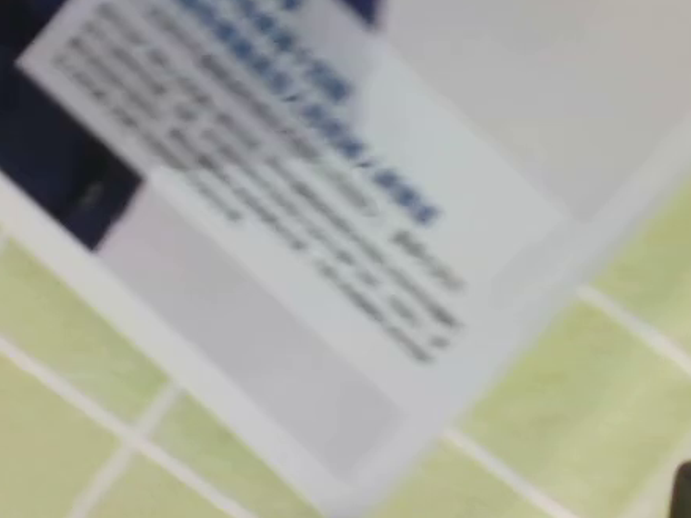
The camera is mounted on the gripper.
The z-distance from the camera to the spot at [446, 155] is 20 centimetres.
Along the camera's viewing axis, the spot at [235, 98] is 20 centimetres out.
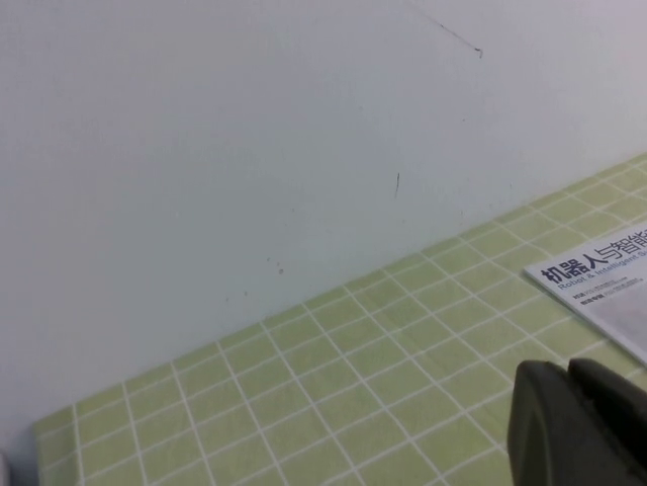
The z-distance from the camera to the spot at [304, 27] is 53 centimetres.
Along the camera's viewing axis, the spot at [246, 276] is 62 centimetres out.
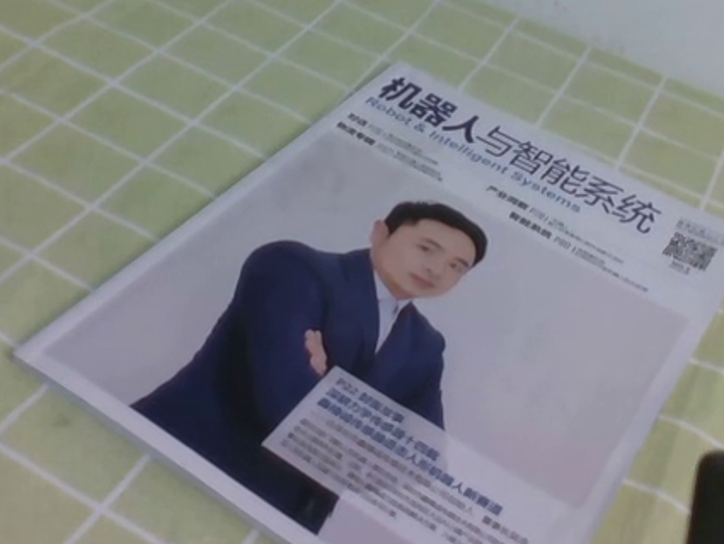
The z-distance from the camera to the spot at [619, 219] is 52 centimetres.
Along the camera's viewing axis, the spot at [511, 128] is 56 centimetres out.
